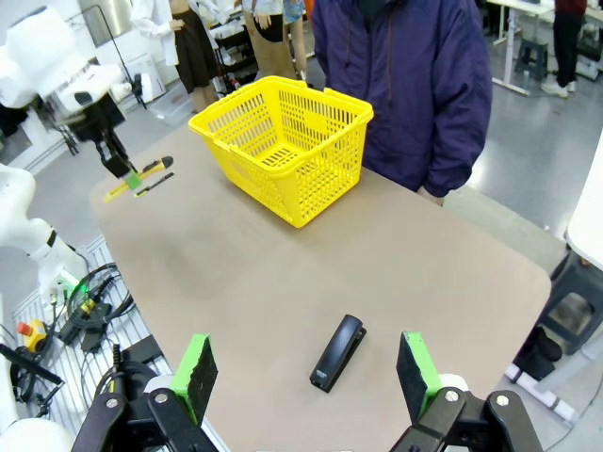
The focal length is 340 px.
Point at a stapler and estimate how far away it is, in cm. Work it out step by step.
Location: (339, 351)
Opposite edges: (317, 387), (358, 319)
Size in pixels = √((358 − 317)² + (387 − 319)²) = 79 px
True size ≈ 11.7 cm
Depth = focal length × true size / size in pixels = 340 × 11.7 / 79 = 50.4 cm
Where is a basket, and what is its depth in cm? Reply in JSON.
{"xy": [311, 180], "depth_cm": 61.8}
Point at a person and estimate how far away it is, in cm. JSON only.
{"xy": [405, 76], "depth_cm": 60.0}
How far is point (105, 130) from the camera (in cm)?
43.7
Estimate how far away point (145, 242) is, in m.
0.773
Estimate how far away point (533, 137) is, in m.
2.128
